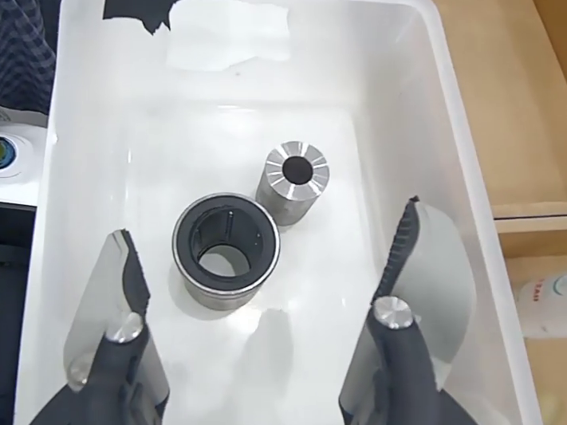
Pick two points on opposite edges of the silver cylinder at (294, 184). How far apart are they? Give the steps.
Physical size ≈ 3.6 cm
Edge pixels: (265, 160), (314, 200)
Size in pixels = sqrt((314 - 265)^2 + (200 - 160)^2) = 63 px
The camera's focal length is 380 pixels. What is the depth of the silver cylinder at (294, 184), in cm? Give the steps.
Depth = focal length * physical size / size in pixels = 380 * 3.6 / 63 = 21.7 cm
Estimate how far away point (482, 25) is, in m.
0.339
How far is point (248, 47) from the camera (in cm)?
23.1
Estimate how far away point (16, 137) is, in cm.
48.8
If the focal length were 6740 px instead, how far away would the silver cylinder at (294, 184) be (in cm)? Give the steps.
Depth = focal length * physical size / size in pixels = 6740 * 3.6 / 63 = 385.1 cm
